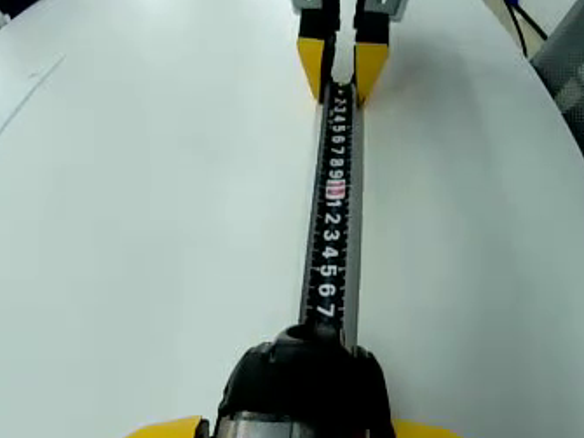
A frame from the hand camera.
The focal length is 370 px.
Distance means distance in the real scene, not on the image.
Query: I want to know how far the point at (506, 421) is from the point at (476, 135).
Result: 7.7 in
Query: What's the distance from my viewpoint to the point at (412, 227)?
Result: 7.9 in
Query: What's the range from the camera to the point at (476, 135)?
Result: 9.6 in
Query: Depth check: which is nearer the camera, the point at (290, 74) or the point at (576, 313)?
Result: The point at (576, 313)
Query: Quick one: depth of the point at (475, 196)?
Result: 8.3 in
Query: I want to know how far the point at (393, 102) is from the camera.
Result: 10.6 in
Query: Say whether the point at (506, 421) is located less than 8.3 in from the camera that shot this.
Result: Yes
